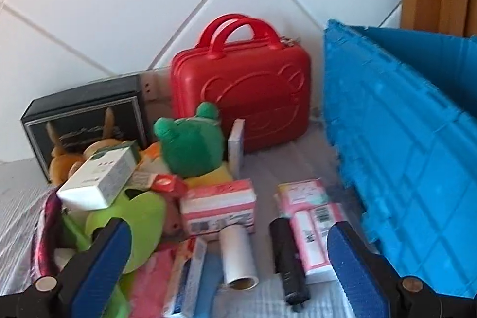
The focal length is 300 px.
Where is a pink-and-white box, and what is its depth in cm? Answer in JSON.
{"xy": [209, 208], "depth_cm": 42.7}
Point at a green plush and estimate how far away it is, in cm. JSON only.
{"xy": [191, 142], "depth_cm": 48.0}
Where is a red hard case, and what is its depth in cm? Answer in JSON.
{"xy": [258, 80], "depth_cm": 56.0}
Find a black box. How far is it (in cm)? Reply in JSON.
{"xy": [75, 114], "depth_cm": 54.2}
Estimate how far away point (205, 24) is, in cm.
64.2
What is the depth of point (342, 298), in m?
0.359
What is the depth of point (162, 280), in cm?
38.1
